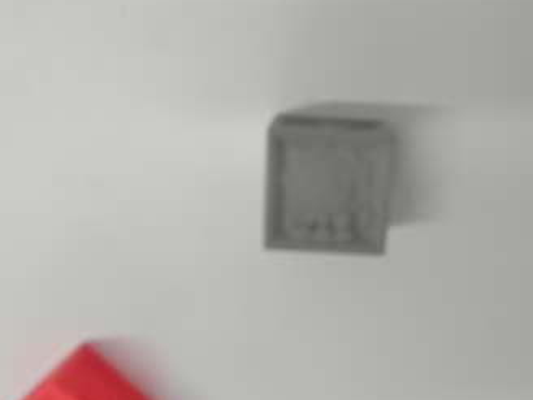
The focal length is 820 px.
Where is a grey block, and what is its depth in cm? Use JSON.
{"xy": [332, 165], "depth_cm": 35.4}
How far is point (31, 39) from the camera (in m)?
0.388
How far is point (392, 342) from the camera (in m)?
0.428
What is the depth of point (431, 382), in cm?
43.5
